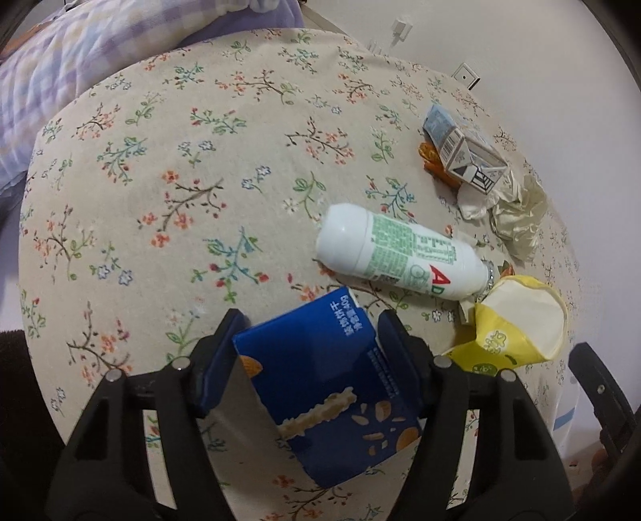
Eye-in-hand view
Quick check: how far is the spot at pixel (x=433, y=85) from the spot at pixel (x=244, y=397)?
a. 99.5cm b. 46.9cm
b.
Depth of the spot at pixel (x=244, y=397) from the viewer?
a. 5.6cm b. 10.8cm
b.
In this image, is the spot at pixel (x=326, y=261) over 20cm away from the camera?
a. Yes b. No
b.
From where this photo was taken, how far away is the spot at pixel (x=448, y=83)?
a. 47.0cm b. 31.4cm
b.
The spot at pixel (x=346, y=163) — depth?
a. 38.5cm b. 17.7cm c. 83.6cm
b.
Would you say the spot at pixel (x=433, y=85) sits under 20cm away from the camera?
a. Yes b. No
b.
